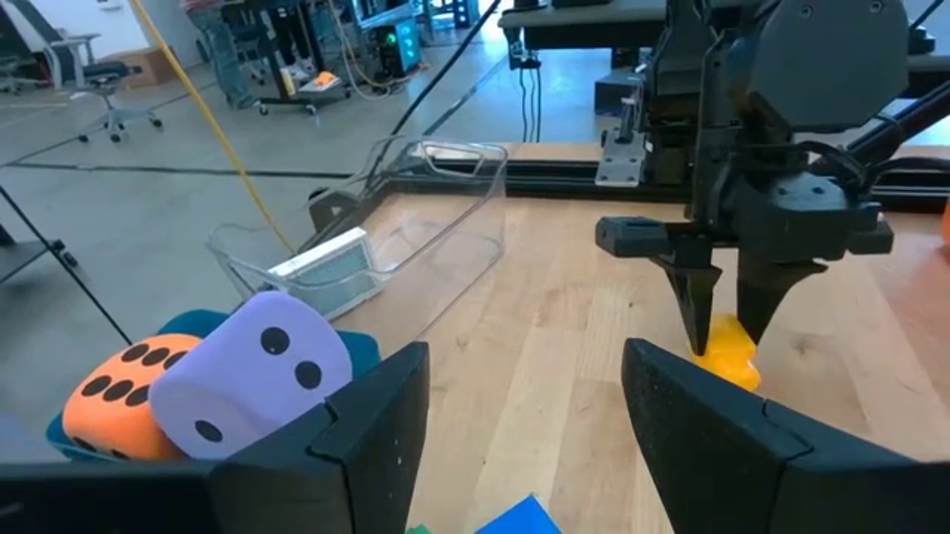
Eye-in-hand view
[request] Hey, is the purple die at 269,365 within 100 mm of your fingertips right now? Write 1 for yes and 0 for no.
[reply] 0
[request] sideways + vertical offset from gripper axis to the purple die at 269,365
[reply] left: 121 mm, down: 78 mm
